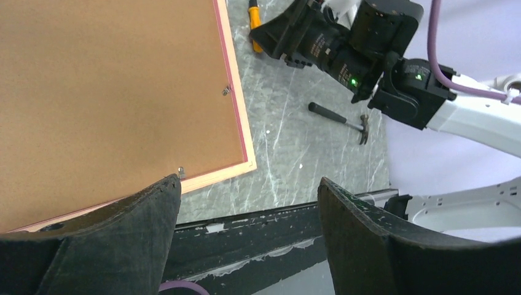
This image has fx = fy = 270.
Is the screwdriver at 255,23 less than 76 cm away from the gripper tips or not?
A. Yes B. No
A
